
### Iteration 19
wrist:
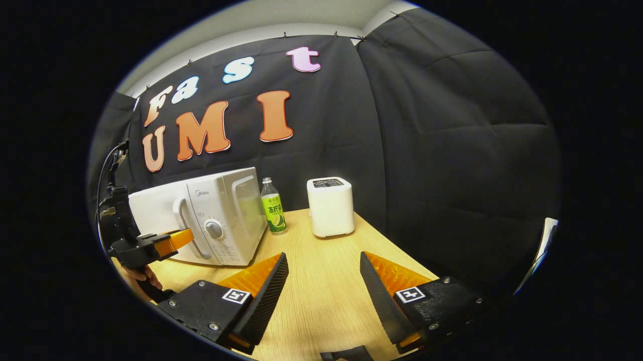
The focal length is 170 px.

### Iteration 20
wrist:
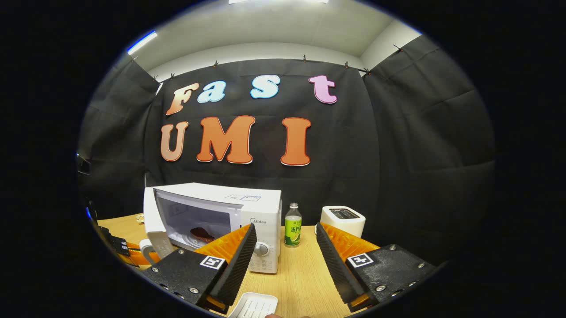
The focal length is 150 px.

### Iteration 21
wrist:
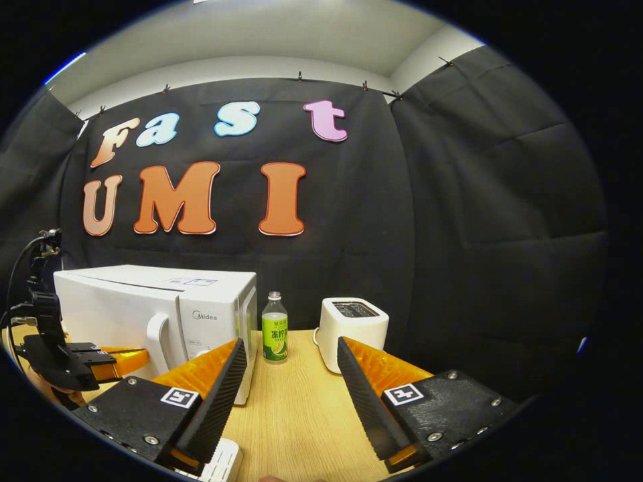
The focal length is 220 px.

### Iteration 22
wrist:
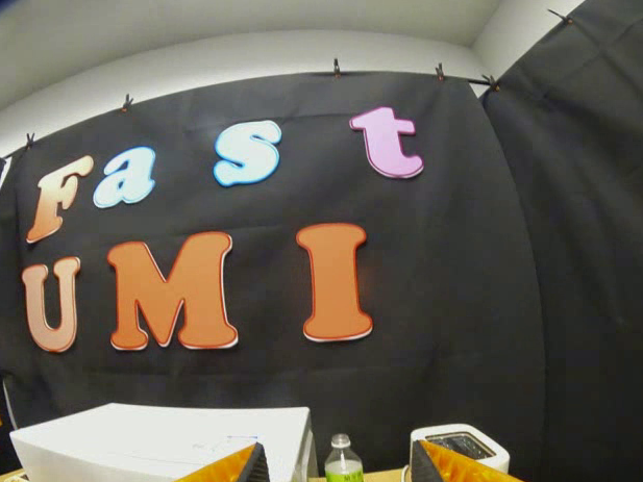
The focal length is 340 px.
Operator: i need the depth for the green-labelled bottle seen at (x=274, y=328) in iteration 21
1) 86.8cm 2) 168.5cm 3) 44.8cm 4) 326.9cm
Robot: 3
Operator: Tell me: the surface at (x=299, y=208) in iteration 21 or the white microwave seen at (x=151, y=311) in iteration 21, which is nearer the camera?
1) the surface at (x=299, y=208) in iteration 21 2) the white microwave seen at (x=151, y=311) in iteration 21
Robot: 2
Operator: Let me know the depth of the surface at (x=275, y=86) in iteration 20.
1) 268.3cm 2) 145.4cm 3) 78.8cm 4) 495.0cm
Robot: 3
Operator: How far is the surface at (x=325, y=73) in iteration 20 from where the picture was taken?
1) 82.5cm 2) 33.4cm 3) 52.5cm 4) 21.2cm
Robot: 1
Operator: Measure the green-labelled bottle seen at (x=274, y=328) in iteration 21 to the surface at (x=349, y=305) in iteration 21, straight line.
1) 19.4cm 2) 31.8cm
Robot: 1
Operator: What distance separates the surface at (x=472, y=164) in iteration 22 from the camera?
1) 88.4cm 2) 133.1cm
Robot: 1
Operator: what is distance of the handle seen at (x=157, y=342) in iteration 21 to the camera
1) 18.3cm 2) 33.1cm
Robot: 1
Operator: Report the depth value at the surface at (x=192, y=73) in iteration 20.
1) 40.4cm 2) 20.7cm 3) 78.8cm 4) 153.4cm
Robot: 3
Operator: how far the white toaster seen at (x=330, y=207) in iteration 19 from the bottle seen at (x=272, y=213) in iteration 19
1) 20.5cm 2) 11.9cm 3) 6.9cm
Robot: 1
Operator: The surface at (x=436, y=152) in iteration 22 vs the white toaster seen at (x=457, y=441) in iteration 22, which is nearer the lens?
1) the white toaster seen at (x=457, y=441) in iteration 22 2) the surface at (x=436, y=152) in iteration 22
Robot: 1
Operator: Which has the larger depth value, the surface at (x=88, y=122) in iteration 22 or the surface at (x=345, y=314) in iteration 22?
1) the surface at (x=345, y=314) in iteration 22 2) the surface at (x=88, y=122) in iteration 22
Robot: 2
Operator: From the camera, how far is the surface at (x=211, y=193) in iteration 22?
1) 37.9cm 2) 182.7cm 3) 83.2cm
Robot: 3
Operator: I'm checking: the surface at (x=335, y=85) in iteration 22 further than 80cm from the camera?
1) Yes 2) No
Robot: 1
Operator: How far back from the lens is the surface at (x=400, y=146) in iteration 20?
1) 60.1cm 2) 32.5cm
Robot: 1
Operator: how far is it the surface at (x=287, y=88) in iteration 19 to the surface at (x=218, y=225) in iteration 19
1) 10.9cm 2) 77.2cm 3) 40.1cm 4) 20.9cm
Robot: 2
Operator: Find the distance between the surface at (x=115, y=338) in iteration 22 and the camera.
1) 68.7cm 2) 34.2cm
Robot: 1
